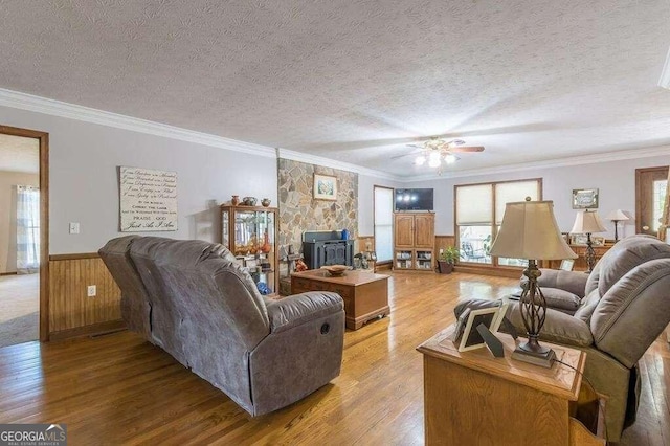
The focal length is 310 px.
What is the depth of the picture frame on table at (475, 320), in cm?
150.2
